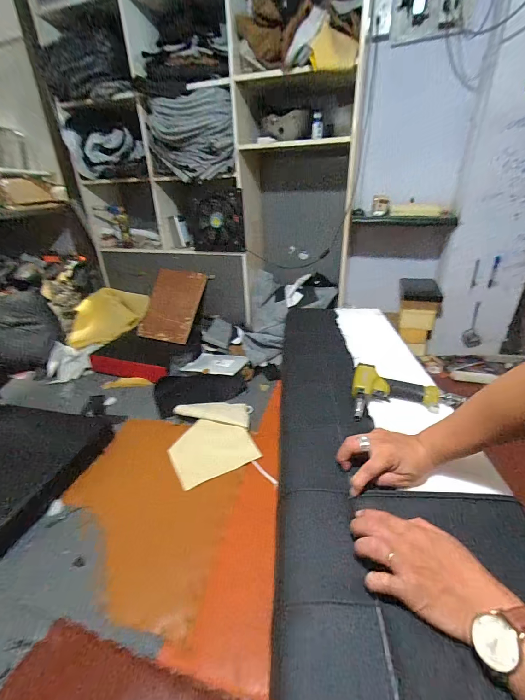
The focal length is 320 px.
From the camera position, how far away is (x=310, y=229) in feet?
6.095

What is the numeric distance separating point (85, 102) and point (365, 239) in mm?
1541

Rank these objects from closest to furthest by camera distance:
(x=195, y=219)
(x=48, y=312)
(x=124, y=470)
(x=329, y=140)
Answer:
(x=124, y=470) → (x=329, y=140) → (x=195, y=219) → (x=48, y=312)

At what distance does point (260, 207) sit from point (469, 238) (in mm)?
1032

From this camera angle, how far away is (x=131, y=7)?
123.4 cm

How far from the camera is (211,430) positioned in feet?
3.707

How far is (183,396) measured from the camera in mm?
1401

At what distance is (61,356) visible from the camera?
5.697ft

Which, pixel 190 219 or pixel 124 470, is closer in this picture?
pixel 124 470

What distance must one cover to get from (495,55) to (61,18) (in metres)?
1.886

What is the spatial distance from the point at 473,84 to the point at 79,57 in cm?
179.3

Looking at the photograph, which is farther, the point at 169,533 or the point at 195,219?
the point at 195,219

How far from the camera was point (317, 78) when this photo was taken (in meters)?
1.352

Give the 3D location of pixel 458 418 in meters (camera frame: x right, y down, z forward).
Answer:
(0.283, 0.100, 0.456)

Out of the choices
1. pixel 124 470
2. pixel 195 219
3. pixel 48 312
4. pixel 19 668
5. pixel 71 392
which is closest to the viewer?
pixel 19 668

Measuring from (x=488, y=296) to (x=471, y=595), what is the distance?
5.031ft

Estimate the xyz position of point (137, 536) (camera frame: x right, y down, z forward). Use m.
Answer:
(-0.338, 0.506, 0.857)

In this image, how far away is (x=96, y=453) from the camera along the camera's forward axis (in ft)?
3.773

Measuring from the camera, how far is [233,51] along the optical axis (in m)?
1.166

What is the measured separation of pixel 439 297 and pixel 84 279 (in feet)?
7.012

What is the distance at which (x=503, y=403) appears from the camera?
1.338 ft

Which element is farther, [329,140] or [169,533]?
[329,140]

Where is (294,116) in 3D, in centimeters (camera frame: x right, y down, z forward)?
(14.5, -107.4, 145.3)
